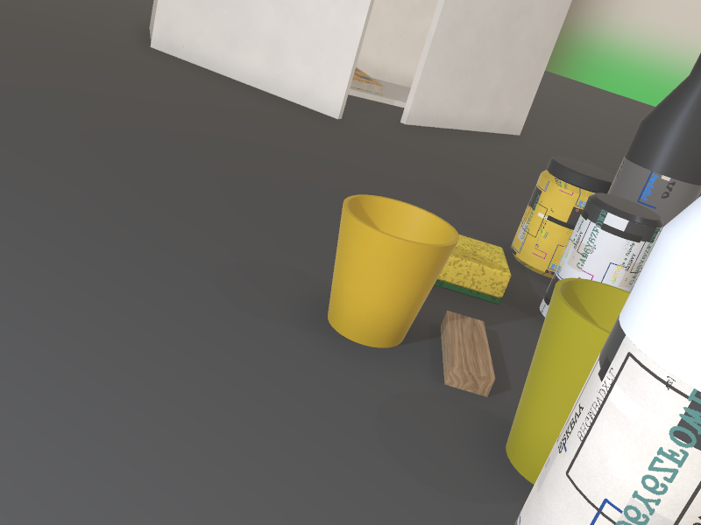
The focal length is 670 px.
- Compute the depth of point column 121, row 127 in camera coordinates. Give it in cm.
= 79.3
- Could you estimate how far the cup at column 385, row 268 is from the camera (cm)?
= 45.2
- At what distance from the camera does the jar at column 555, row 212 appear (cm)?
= 70.9
